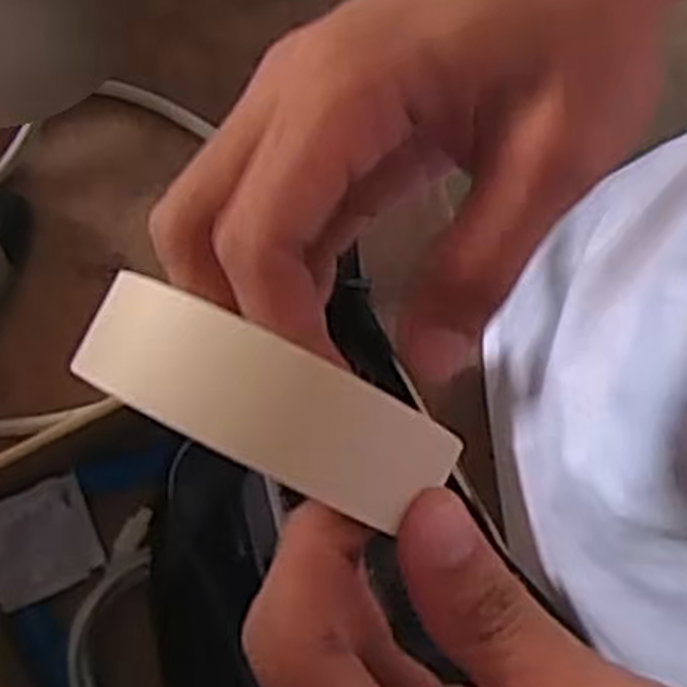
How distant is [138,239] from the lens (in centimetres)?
51.4

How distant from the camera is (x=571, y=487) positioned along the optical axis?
0.38m

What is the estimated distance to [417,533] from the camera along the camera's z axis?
218 millimetres

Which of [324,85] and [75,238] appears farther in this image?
[75,238]

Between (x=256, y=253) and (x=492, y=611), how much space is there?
92mm

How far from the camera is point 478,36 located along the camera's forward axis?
0.23 meters

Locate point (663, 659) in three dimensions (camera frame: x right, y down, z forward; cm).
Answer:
(10.7, 10.5, 35.0)

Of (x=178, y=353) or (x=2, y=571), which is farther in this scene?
(x=2, y=571)

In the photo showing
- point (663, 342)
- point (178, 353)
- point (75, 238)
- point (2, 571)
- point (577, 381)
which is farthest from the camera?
point (75, 238)

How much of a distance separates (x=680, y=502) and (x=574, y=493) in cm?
5.9

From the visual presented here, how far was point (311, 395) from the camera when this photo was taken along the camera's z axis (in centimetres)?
20.0

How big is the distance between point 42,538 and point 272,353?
11.51 inches

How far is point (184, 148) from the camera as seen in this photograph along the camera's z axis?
0.52 meters

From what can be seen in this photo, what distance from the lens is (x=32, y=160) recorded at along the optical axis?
51.5cm

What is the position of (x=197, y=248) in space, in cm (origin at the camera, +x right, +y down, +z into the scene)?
(-3.6, -2.3, 25.0)

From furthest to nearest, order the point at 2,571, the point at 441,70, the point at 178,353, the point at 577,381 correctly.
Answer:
the point at 2,571 > the point at 577,381 > the point at 441,70 > the point at 178,353

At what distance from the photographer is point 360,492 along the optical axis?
20.6cm

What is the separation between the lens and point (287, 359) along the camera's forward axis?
200mm

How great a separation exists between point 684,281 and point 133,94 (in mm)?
300

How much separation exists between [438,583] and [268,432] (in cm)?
5.1

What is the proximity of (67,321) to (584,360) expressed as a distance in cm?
24.8

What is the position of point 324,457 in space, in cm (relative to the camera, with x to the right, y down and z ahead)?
(-0.4, 2.2, 20.1)

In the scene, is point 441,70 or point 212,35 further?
point 212,35
